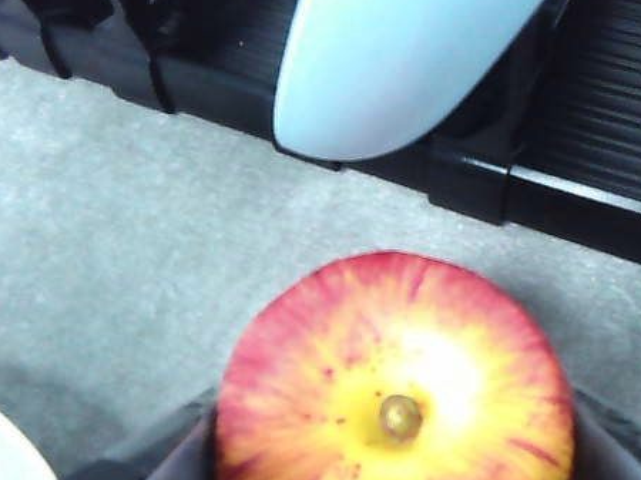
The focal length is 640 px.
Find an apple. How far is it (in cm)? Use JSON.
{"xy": [395, 428], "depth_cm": 10.5}
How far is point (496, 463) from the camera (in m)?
0.103
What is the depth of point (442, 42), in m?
0.092
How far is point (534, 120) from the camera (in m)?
0.191
